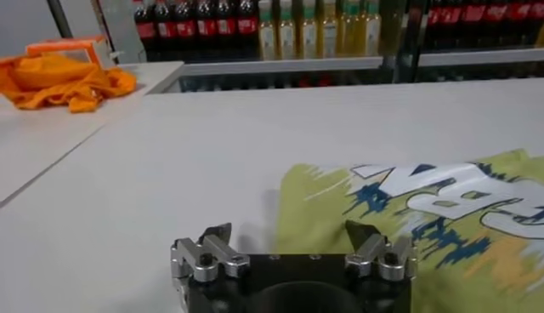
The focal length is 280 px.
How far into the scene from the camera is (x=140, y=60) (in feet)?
3.304

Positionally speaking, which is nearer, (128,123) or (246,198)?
(246,198)

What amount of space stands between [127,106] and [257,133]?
0.279 metres

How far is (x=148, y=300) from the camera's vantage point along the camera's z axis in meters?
0.192

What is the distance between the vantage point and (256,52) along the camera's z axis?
990 millimetres

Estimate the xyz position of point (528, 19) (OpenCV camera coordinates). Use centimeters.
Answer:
(83.6, -45.8, 91.5)

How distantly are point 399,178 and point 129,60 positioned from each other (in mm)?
1086

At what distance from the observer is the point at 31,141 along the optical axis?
413 mm

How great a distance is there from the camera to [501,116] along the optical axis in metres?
0.404

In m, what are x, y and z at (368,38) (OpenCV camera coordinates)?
(0.321, -0.412, 0.950)

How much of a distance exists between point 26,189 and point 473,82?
0.705 m

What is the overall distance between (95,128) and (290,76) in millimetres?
824

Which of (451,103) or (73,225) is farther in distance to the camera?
(451,103)

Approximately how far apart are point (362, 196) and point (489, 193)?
0.116 metres

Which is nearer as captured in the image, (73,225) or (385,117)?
(73,225)

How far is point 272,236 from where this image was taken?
0.773 feet

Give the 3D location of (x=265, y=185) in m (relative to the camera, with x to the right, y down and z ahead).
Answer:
(-0.010, 0.028, 0.296)

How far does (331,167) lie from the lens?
1.051 ft

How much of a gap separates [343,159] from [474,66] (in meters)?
1.169

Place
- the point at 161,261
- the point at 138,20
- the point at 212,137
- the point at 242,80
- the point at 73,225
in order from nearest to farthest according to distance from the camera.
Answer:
the point at 161,261 → the point at 73,225 → the point at 212,137 → the point at 138,20 → the point at 242,80

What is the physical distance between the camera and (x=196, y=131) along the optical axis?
410 mm

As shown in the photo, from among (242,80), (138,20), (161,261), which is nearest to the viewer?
(161,261)

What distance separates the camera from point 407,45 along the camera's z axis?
0.870m
